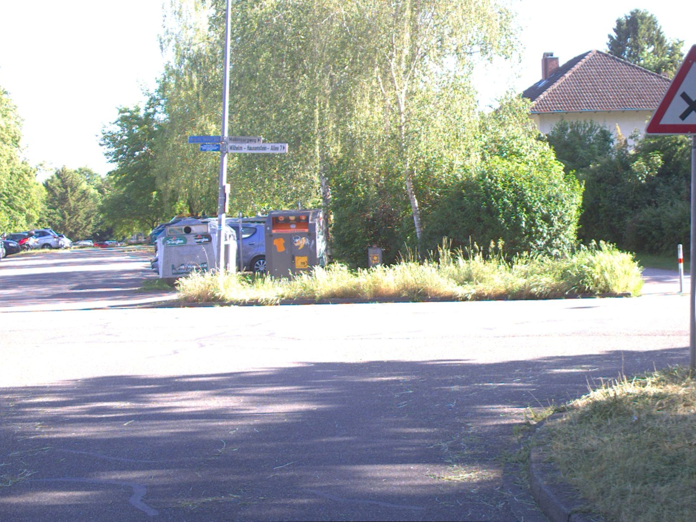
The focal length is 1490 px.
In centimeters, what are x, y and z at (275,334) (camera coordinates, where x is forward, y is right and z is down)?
(2077, -101, 102)

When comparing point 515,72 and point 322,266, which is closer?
point 322,266

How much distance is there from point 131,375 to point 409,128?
2063cm

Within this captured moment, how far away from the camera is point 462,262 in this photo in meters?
31.2

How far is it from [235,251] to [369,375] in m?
17.3

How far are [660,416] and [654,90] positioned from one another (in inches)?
2475

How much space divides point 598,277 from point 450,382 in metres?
15.4

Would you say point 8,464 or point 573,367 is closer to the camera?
point 8,464

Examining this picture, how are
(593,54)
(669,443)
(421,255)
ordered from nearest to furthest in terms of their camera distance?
(669,443)
(421,255)
(593,54)

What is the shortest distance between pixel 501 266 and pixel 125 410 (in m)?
18.7

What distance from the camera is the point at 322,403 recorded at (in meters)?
12.8

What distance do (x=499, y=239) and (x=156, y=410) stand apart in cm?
2214

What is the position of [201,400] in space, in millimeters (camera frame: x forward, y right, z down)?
(13295, -1302, 1232)

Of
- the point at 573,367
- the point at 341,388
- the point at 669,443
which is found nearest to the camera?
the point at 669,443

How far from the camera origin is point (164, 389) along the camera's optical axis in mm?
14254

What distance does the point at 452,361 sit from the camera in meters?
16.0

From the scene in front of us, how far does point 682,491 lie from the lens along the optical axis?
25.3ft

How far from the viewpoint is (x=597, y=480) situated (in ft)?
26.9

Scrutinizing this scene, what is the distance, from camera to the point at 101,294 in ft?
116

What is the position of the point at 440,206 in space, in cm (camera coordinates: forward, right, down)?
(3666, 229, -132)

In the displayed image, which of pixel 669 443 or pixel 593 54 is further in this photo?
pixel 593 54

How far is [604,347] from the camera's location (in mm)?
17023

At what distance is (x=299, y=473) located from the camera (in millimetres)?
9409
